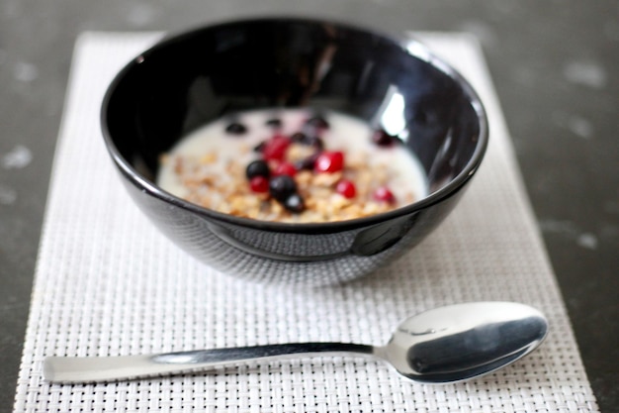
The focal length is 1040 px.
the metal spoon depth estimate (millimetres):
385
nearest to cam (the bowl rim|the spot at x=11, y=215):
bowl rim
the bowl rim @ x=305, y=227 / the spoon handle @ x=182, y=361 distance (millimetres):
70
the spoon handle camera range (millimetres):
376
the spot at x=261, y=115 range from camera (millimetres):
490
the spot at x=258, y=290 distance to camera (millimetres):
414
